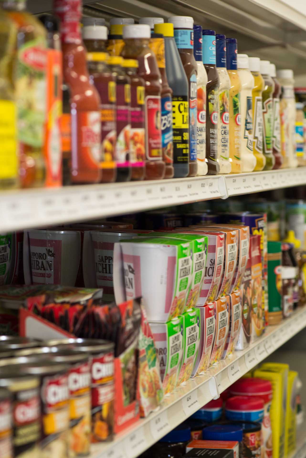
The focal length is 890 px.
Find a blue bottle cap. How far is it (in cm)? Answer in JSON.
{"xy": [223, 433], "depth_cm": 146.7}
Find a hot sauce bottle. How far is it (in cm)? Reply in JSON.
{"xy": [151, 95], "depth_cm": 116.3}
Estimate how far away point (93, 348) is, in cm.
102.7
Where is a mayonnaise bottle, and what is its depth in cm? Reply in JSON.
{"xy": [246, 113], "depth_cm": 152.7}
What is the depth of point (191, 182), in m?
1.24
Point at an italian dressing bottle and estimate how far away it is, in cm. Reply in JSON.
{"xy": [200, 102], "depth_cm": 132.5}
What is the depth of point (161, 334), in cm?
122.7
